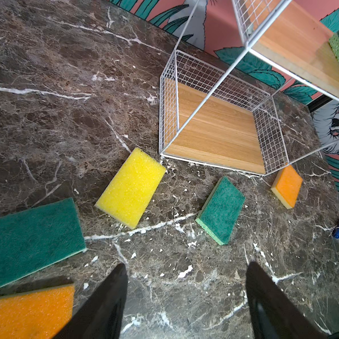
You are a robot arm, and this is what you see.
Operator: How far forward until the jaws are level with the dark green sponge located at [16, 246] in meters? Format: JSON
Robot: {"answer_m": 0.100}
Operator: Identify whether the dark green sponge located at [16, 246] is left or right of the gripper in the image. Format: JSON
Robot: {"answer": "left"}
